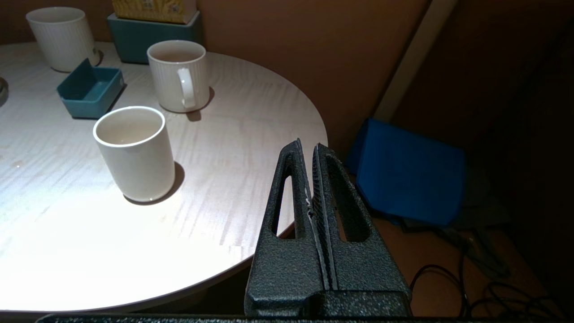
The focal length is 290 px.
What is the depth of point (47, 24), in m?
0.518
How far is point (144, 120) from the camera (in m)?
0.349
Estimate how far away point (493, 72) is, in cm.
69.1
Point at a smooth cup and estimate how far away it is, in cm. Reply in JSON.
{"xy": [134, 153], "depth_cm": 30.2}
